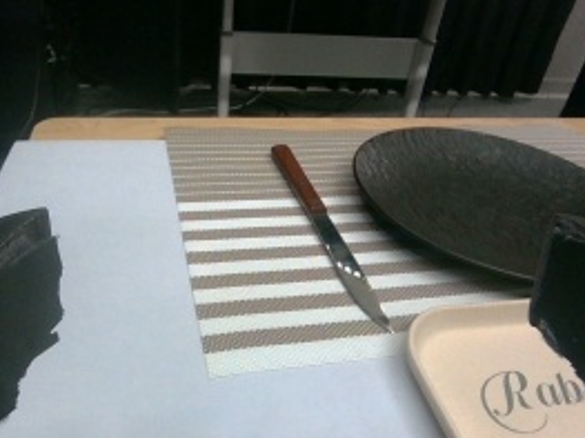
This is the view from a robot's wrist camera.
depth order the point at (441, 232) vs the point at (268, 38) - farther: the point at (268, 38)
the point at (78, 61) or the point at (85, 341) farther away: the point at (78, 61)
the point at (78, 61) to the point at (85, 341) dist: 1946 millimeters
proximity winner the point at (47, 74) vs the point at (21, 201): the point at (21, 201)
